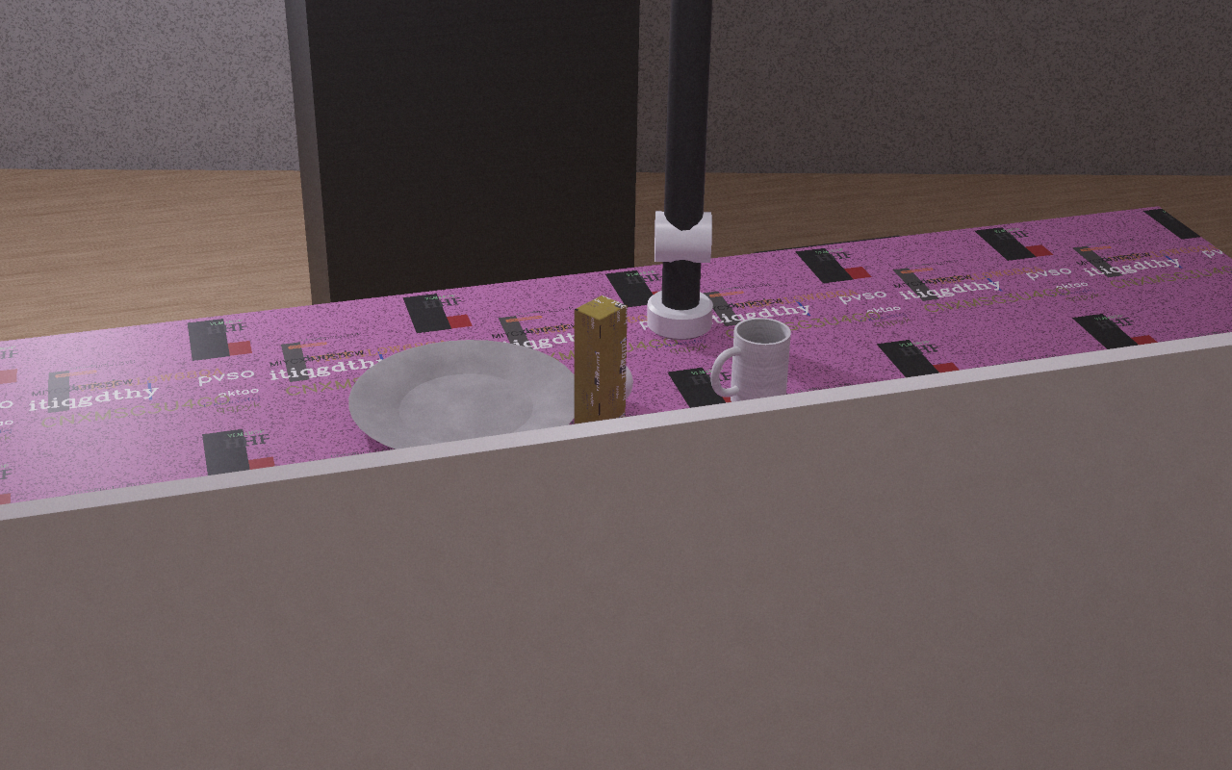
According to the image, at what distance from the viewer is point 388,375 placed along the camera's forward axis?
192.6 centimetres

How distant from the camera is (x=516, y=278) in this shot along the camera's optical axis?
3.30 m

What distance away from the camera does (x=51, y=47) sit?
456.9 cm

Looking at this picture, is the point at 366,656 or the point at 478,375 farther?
the point at 478,375

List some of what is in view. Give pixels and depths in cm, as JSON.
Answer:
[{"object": "mug", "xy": [756, 360], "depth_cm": 185.6}, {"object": "box", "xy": [600, 360], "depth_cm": 172.1}]

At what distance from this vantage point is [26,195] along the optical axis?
4587 mm

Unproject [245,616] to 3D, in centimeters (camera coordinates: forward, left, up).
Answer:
(124.0, 28.2, -17.6)

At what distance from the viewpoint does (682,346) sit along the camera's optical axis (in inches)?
79.72

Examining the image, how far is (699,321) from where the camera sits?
2031 millimetres

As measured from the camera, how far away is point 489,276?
129.21 inches

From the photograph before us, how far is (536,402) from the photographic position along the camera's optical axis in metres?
1.89

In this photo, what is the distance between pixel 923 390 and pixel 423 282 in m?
2.04

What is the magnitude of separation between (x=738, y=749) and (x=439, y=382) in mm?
658

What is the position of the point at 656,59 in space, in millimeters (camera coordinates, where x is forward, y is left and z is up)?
(4619, -116, 925)

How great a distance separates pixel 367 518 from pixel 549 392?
27.26 inches

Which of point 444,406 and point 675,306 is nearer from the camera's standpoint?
point 444,406

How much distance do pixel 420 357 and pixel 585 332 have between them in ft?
1.05

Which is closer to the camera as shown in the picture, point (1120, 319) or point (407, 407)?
point (407, 407)
